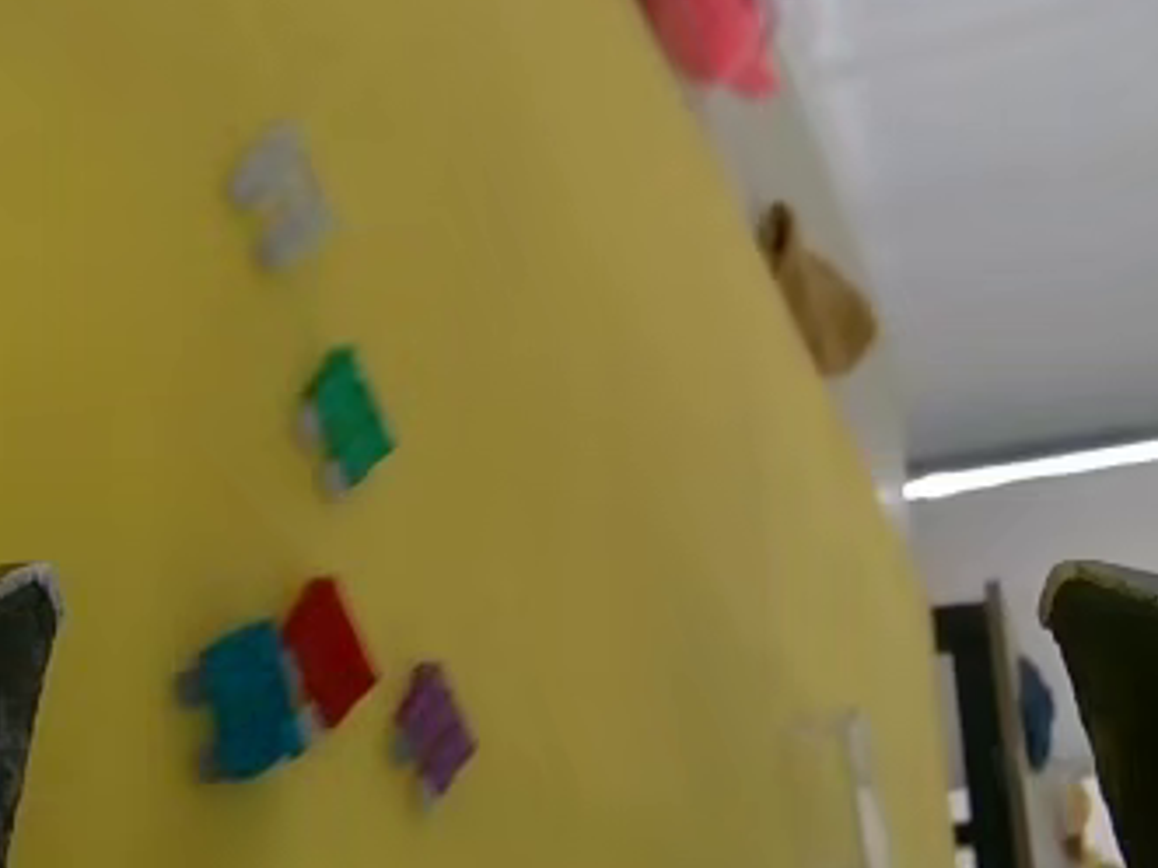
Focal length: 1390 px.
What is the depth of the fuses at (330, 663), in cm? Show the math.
True span: about 1.8 cm
Opposite edges: (301, 595), (350, 707)
Apparent span = sqrt((350 - 301)^2 + (707 - 595)^2) = 122 px
Distance from the camera = focal length * true span / apparent span = 1390 * 1.8 / 122 = 20.5 cm
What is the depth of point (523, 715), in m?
0.259
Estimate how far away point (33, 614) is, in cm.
9.4
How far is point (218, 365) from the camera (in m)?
0.191
